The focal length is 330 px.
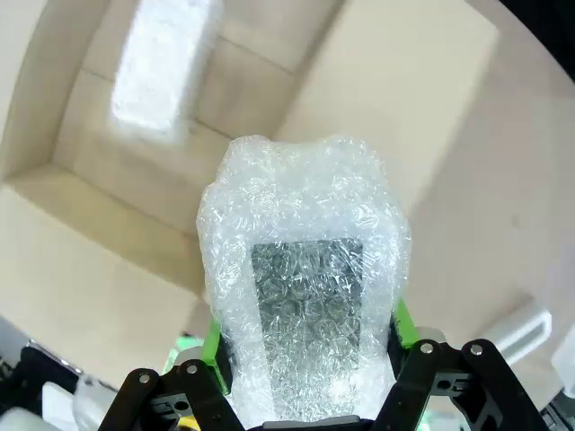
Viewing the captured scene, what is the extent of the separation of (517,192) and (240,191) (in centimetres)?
42.2

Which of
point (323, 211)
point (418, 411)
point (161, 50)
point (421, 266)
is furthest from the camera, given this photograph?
point (421, 266)

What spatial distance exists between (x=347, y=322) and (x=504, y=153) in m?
0.37

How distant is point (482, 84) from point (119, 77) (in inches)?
15.75

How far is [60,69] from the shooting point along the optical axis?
10.53 inches

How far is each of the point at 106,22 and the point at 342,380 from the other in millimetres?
408

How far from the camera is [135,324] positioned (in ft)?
0.90

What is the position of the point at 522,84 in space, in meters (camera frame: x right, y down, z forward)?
(0.308, -0.176, 0.318)

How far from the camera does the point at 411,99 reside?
0.23 meters

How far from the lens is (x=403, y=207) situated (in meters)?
0.25

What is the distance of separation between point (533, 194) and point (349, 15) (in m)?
0.36

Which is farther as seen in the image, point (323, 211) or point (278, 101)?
point (278, 101)

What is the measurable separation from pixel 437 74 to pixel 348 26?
0.08 metres

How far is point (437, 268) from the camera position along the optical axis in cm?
39.7

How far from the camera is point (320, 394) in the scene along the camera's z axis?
0.13m

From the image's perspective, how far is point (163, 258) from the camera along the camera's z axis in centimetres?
30.9

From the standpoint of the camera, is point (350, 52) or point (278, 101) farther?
point (278, 101)

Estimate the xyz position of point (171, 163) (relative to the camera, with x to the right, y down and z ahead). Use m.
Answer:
(-0.128, -0.061, 0.341)

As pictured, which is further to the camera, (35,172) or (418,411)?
(35,172)

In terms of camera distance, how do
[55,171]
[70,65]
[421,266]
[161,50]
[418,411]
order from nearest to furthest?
[418,411] → [161,50] → [70,65] → [55,171] → [421,266]

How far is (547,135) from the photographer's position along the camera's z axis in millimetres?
340

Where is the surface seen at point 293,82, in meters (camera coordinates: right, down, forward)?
(0.007, -0.142, 0.316)

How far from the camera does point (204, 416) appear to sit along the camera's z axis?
0.08 metres
